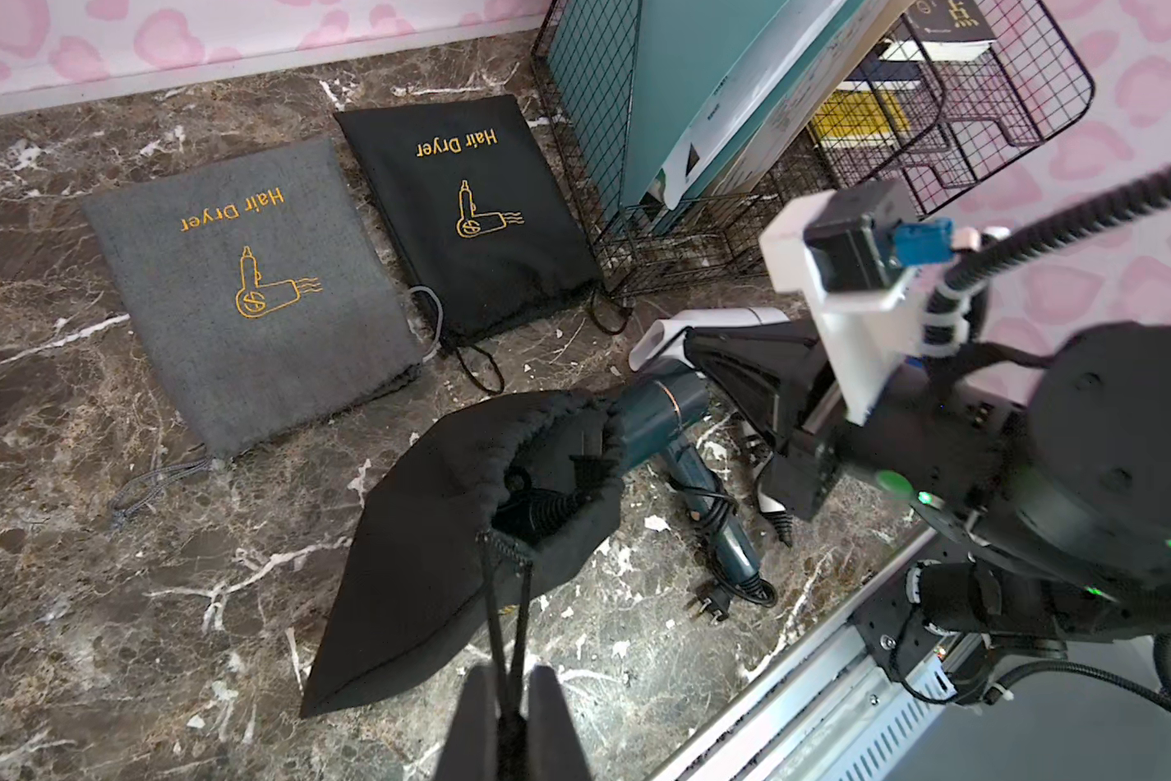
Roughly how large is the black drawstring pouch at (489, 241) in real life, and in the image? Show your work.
Physical span ≈ 23.4 cm
Endpoints: (426, 105), (527, 321)
Span in the image = √((527 - 426)² + (321 - 105)²) = 238 px
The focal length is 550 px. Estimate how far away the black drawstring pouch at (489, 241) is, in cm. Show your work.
Depth = focal length · physical span / span in the image = 550 · 23.4 / 238 = 54.1 cm
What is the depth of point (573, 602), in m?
0.483
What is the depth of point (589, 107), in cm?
59.2
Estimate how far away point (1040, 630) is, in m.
0.461
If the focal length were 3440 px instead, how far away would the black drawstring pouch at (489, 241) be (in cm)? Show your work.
Depth = focal length · physical span / span in the image = 3440 · 23.4 / 238 = 338.2 cm
